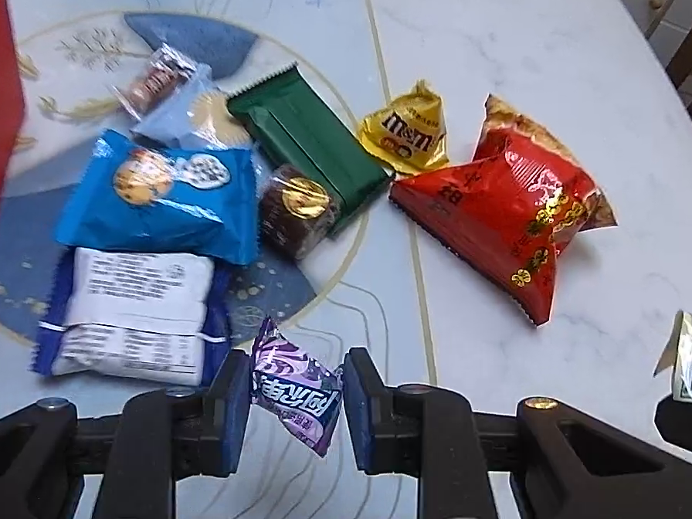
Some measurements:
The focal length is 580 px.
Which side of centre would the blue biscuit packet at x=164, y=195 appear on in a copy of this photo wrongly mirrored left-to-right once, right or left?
Right.
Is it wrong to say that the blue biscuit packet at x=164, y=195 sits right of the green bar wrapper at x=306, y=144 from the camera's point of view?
Yes.
